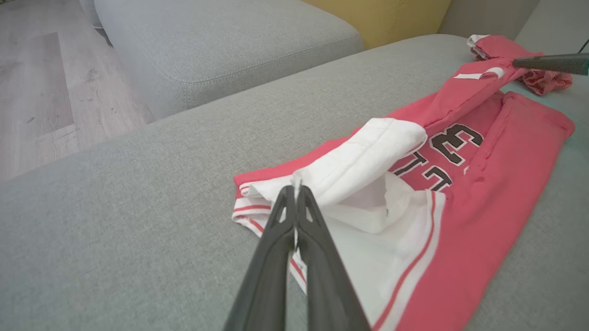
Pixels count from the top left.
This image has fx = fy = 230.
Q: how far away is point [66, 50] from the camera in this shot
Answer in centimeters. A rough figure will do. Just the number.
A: 127
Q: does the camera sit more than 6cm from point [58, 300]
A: yes
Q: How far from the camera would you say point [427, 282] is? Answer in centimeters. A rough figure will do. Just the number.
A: 15
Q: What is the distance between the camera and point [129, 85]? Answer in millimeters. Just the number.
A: 1033
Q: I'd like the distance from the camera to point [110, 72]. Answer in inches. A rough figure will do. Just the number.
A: 44
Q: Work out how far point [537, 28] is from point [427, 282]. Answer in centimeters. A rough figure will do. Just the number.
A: 112
